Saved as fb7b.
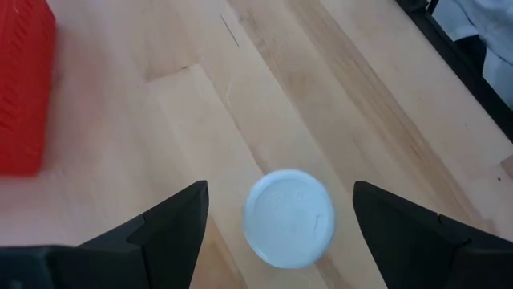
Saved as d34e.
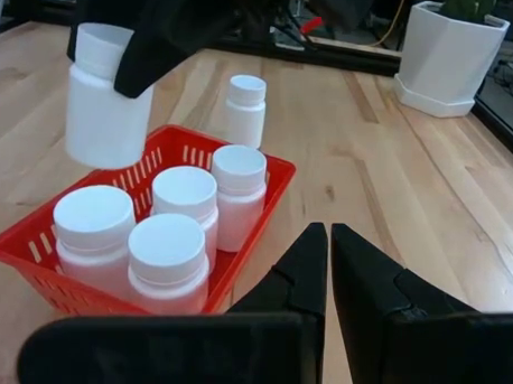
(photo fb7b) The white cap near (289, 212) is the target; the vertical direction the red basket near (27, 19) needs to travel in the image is down.
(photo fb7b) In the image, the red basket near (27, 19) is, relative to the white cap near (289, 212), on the left.
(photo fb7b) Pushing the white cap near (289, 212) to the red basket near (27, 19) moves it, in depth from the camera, farther
